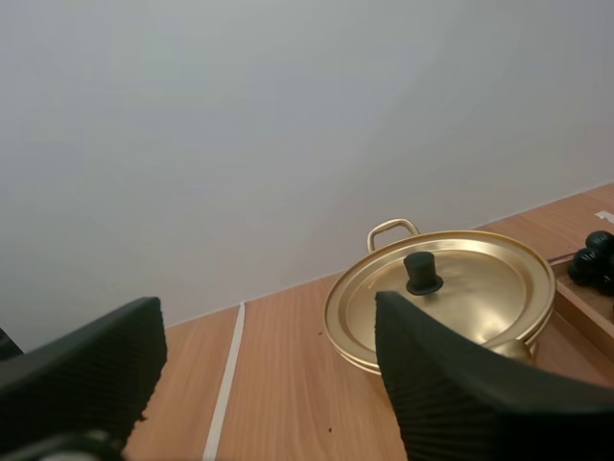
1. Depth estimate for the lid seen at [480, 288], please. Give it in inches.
The camera is 10.5 inches from the lid seen at [480, 288].
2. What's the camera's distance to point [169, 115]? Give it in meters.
I'd estimate 0.417 meters.
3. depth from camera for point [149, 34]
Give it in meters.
It's about 0.385 meters away.
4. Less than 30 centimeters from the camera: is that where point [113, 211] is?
no
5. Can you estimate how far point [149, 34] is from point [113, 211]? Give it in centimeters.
Straight line: 21.0 centimeters.
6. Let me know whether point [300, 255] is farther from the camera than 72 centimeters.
no
